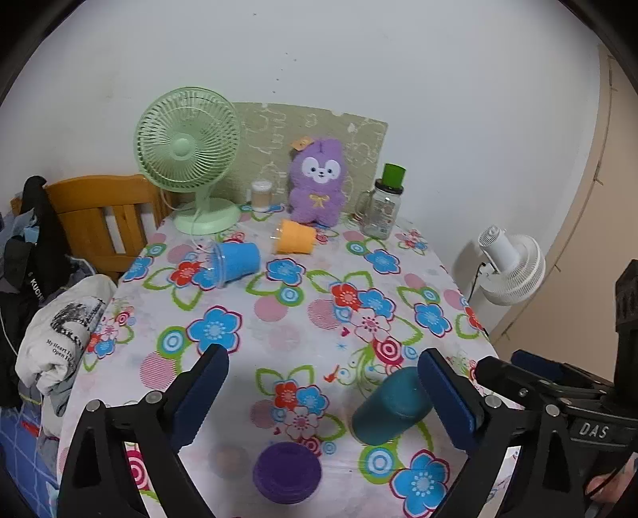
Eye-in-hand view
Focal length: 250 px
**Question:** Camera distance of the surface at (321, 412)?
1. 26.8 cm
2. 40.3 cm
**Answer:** 1. 26.8 cm

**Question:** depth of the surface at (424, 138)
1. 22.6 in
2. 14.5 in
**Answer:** 1. 22.6 in

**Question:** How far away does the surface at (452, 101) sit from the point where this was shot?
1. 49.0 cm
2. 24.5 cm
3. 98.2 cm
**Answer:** 1. 49.0 cm

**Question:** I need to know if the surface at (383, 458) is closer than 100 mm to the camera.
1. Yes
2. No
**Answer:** 2. No

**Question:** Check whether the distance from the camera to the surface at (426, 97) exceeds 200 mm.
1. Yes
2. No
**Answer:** 1. Yes

